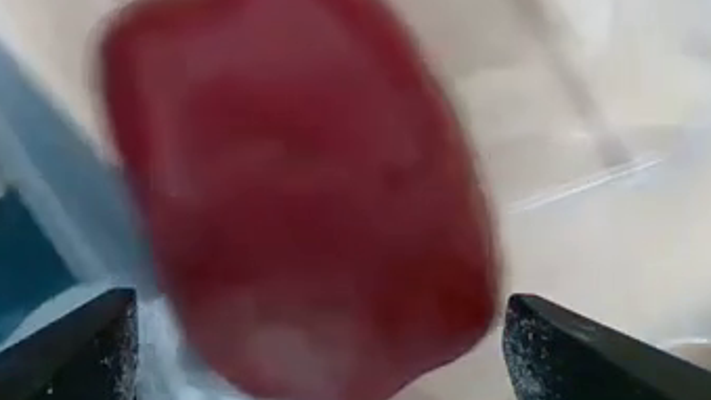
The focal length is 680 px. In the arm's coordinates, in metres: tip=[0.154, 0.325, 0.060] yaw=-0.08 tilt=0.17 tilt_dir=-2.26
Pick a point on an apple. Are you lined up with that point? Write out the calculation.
Apple: at (296, 168)
Spot straight below the gripper: (328, 319)
Error right in the picture ≈ -0.006 m
Error up in the picture ≈ 0.026 m
Picture right, in the arm's axes = (cos(yaw), sin(yaw)) = (cos(-0.08), sin(-0.08)) = (0.997, -0.080)
Picture up, in the arm's axes = (-sin(yaw), cos(yaw)) = (0.080, 0.997)
Move = error right * picture right + error up * picture up = -0.006 * (0.997, -0.080) + 0.026 * (0.080, 0.997) = (-0.004, 0.026) m
Target = tip + move = (0.154, 0.325) + (-0.004, 0.026) = (0.150, 0.351) m
Distance to move = sqrt((-0.004)^2 + 0.026^2) = 0.026 m
Lined up (within 0.02 m)? 0.026 >= 0.02, so no
